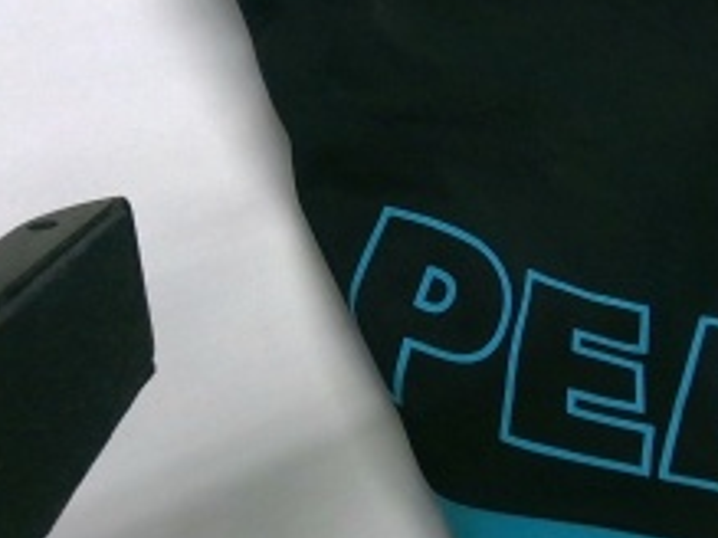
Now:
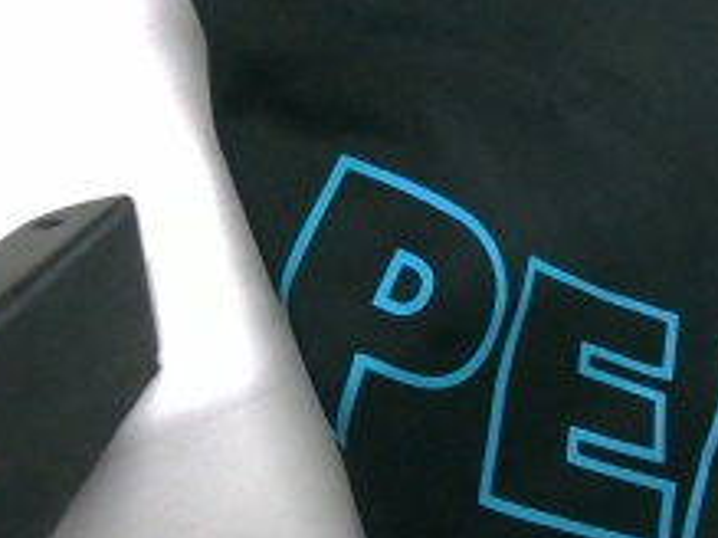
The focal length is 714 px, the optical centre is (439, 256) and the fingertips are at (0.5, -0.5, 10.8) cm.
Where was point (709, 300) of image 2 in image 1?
[673, 294]
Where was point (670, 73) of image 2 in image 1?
[629, 133]
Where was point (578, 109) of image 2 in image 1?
[558, 163]
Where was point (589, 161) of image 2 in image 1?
[568, 199]
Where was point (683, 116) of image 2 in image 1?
[642, 162]
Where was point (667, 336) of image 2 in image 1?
[641, 322]
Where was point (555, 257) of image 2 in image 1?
[548, 269]
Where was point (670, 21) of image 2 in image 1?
[626, 96]
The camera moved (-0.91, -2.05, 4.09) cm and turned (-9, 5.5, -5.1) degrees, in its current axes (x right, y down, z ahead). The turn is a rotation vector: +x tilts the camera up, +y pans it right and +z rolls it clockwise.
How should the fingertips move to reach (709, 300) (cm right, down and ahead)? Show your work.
Same point in image 1: (673, 294)
Lens distortion: small
With the camera's turn undone = (673, 294) rotated by (9, -5.5, 5.1) degrees = (600, 199)
Shift in x = 600 - 709 = -109 px
Pixels from centre = 600 - 439 = 161 px
Depth = (focal length * move right - pixels from centre * move ahead) / shift = (714 * (-0.91) - 161 * 4.09) / (-109) = (-649.74 - 658.49) / (-109) = -1308.23 / (-109) = 12.0 cm
Right of the camera = (x - centre x) * depth / focal length = (709 - 439) * 12.0 / 714 = 4.5 cm
Down from the camera = (y - centre y) * depth / focal length = (300 - 256) * 12.0 / 714 = 0.7 cm
From the fingertips = (right, down, depth) - fingertips = (4.5, 0.7, 12.0) - (0.5, -0.5, 10.8) = (4.0, 1.2, 1.2) cm
Between the fingers? maybe
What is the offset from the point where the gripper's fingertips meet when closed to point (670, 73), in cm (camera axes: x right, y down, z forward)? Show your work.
Same point in image 1: (629, 133)
Lens distortion: small
With the camera's turn undone = (629, 133) rotated by (9, -5.5, 5.1) degrees = (578, 32)
Shift in x = 578 - 670 = -92 px
Pixels from centre = 578 - 439 = 139 px
Depth = (focal length * move right - pixels from centre * move ahead) / shift = (714 * (-0.91) - 139 * 4.09) / (-92) = (-649.74 - 568.51) / (-92) = -1218.25 / (-92) = 13.2 cm
Right of the camera = (x - centre x) * depth / focal length = (670 - 439) * 13.2 / 714 = 4.3 cm
Down from the camera = (y - centre y) * depth / focal length = (73 - 256) * 13.2 / 714 = -3.4 cm
From the fingertips = (right, down, depth) - fingertips = (4.3, -3.4, 13.2) - (0.5, -0.5, 10.8) = (3.8, -2.9, 2.4) cm
Between the fingers? no
